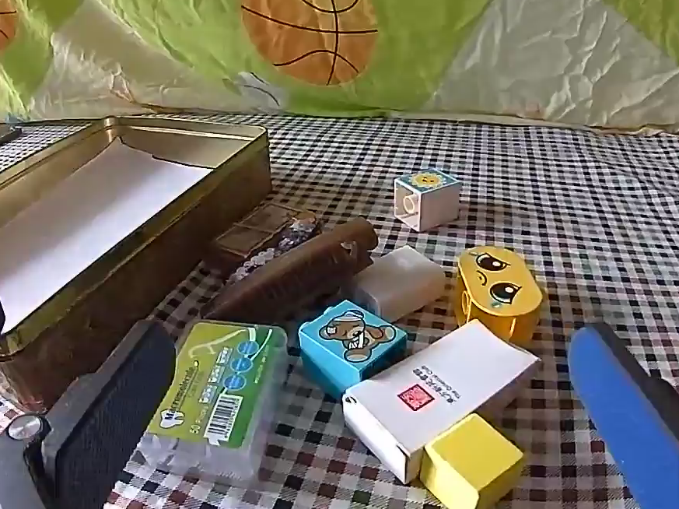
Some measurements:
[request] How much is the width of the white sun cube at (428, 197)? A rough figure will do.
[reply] approximately 5 centimetres
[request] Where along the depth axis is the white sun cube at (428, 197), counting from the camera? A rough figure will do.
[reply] approximately 34 centimetres
